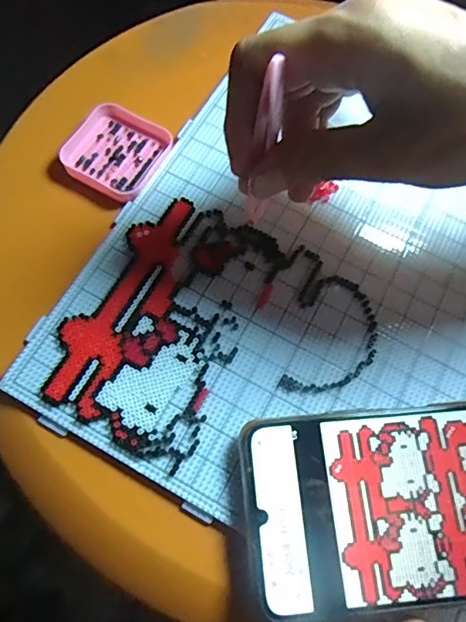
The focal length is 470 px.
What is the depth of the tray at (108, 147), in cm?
26.6
